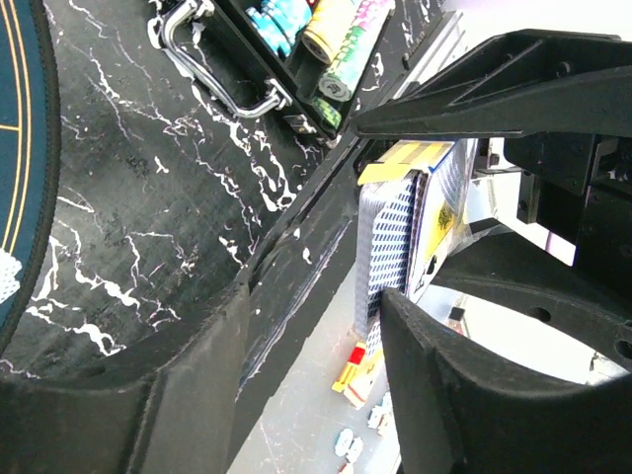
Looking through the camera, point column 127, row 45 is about 30.3 centimeters away.
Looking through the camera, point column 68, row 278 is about 29.5 centimeters away.
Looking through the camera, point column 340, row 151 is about 51.9 centimeters away.
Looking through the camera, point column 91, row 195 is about 29.9 centimeters away.
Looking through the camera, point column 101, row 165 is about 30.1 centimeters away.
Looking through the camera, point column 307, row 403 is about 54.4 centimeters away.
